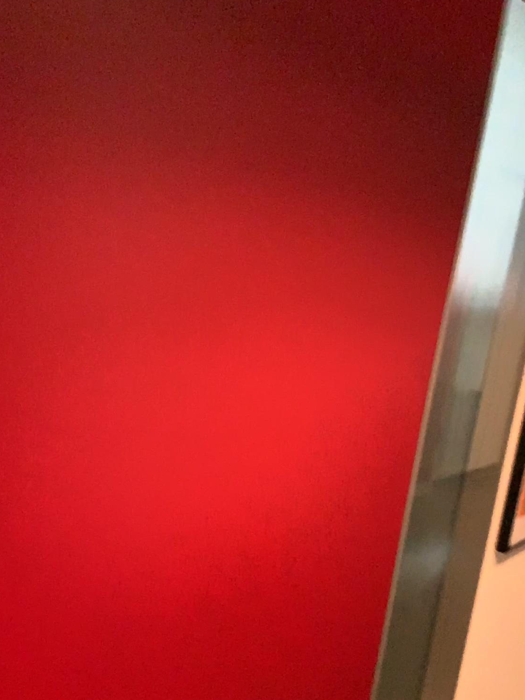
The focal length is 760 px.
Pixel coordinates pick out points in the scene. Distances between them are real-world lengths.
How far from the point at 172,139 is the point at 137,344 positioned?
25 cm

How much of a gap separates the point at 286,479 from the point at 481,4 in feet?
2.98

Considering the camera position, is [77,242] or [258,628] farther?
[258,628]

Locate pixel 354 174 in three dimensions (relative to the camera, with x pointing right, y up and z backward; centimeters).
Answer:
(14, 27, -119)

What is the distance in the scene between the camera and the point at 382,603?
1.58 meters

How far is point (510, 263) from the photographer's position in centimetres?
185

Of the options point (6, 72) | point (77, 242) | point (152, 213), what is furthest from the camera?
point (152, 213)

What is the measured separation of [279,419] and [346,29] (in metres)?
0.58

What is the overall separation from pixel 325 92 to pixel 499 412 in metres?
1.08

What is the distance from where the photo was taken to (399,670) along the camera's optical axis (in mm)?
2091

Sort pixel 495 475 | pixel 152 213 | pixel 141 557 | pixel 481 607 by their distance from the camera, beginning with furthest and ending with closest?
pixel 481 607 > pixel 495 475 > pixel 141 557 > pixel 152 213

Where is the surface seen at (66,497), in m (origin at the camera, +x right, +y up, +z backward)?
(-0.23, -0.18, -0.90)

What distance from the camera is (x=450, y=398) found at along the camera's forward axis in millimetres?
1970

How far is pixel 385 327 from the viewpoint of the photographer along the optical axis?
136cm

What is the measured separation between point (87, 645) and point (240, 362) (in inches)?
16.9

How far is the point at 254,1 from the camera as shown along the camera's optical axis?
0.95 m

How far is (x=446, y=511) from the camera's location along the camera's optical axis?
1.97 metres

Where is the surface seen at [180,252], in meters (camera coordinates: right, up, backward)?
(-0.10, 0.12, -0.95)

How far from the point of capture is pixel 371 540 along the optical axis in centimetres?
149

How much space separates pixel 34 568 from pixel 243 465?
14.0 inches

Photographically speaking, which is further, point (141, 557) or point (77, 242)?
point (141, 557)

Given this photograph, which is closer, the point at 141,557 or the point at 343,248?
the point at 141,557

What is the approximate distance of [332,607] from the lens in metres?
1.44
